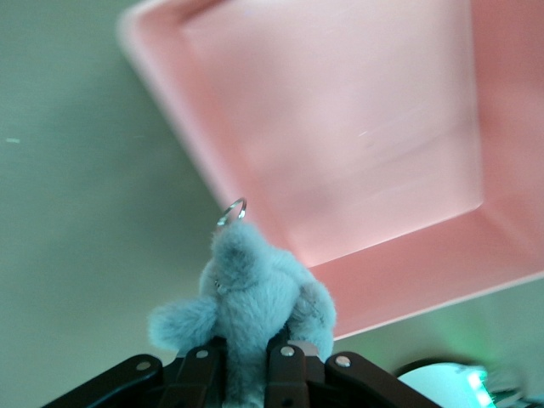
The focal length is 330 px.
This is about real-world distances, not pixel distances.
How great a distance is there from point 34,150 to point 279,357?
314 millimetres

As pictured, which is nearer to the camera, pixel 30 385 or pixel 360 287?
pixel 360 287

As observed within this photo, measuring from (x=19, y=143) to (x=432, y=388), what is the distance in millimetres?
640

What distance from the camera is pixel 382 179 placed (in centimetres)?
35.2

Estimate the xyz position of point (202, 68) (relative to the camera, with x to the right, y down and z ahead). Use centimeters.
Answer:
(-5.9, -11.4, 27.3)

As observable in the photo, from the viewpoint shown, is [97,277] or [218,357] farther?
[97,277]

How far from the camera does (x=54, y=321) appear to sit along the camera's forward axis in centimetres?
43.7

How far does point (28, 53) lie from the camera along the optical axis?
26.2 cm

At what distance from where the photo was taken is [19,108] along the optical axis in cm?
28.4

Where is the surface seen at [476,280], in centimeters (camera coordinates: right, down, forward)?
(19.9, 7.4, 32.0)

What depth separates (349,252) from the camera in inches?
15.97

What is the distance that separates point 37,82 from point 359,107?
0.920ft

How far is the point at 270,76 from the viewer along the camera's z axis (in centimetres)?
28.5

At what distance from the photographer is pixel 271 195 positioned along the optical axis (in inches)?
13.84

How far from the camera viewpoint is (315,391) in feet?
0.347

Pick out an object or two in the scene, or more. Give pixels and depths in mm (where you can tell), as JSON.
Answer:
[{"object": "small blue-grey plush toy", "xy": [251, 292], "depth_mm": 146}, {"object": "metal key ring", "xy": [230, 212]}]

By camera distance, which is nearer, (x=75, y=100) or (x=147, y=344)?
(x=75, y=100)

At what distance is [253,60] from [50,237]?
291mm
